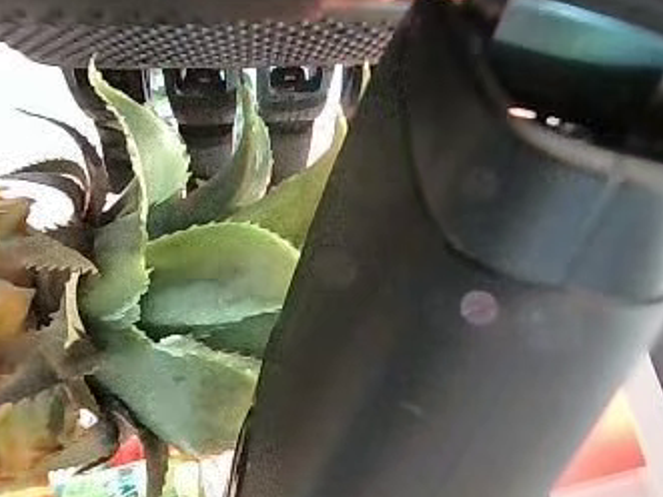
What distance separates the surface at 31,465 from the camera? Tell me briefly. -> The surface at 31,465 has a depth from the camera of 3 in.
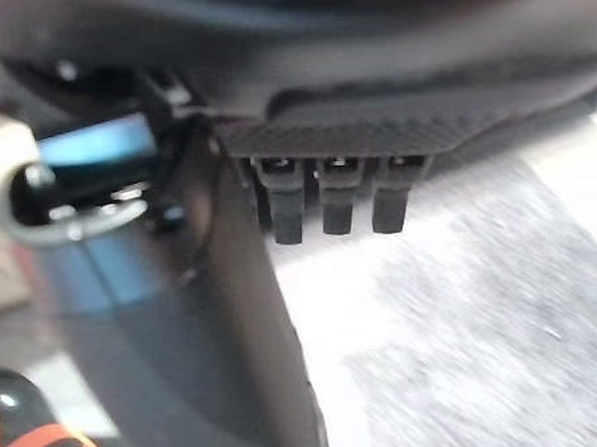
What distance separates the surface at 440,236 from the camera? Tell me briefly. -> The surface at 440,236 has a depth from the camera of 26 in.
